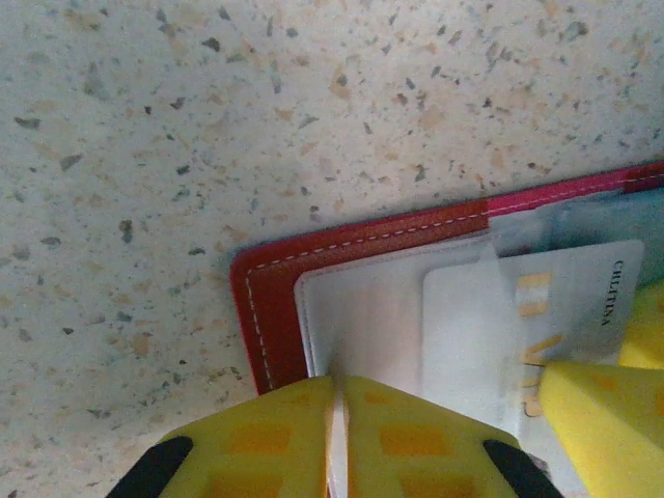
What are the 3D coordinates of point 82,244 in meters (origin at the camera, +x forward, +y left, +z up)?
(0.071, 0.044, 0.001)

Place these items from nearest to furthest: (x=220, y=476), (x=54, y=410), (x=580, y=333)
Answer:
(x=220, y=476)
(x=54, y=410)
(x=580, y=333)

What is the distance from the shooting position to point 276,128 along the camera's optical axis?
0.242ft

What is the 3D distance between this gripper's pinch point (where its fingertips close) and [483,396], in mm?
40

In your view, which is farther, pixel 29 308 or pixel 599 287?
pixel 599 287

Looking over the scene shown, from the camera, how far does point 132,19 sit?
0.201 feet

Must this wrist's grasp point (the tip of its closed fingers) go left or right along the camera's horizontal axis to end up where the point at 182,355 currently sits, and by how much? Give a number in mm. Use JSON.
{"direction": "left", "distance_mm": 33}

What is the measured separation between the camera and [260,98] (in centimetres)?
7.1

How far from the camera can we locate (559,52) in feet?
0.280

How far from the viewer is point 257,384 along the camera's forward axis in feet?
0.300

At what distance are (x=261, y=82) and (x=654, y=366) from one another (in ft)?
0.377

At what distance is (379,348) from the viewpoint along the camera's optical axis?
0.094m

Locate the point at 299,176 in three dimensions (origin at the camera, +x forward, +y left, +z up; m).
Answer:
(0.079, 0.006, 0.014)

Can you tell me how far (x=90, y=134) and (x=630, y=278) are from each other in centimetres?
12.0

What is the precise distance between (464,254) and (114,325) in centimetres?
7.4

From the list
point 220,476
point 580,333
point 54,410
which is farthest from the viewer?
point 580,333

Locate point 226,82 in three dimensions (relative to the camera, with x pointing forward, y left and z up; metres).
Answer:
(0.069, 0.018, 0.028)

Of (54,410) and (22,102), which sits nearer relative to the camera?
(22,102)

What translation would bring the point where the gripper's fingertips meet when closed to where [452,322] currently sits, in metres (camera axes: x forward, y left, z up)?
(0.001, -0.027, 0.017)

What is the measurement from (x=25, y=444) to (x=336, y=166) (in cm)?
8.6

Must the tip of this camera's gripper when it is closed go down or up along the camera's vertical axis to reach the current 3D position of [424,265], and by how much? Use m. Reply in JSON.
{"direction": "up", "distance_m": 0.031}

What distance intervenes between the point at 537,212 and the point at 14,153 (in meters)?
0.104

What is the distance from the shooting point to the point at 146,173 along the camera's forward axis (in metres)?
0.070

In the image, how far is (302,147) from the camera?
0.252ft

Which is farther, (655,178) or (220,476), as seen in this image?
(655,178)

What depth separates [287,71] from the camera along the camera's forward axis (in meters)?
0.071
